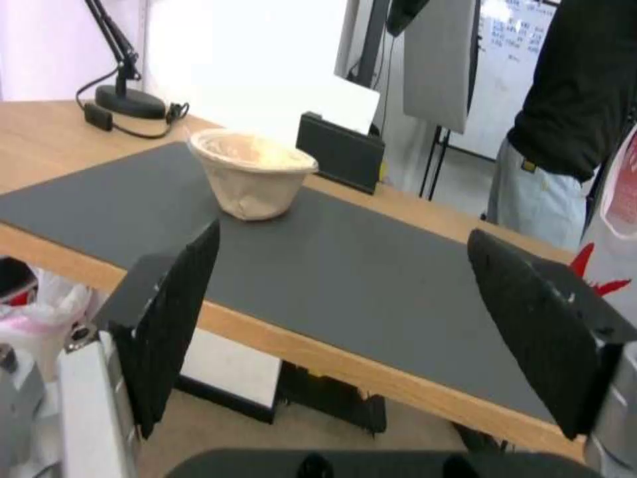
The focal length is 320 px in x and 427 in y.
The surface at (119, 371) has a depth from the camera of 7.5 centimetres.
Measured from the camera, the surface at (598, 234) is 43.1 centimetres away.
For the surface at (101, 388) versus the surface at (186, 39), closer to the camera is the surface at (101, 388).
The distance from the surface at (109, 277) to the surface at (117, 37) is 57.9 centimetres.
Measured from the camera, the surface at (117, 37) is 68.0 centimetres away.
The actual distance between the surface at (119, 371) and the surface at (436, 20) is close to 200.0 centimetres.
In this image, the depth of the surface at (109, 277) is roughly 28.8 centimetres.
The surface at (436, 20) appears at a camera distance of 172.0 centimetres.
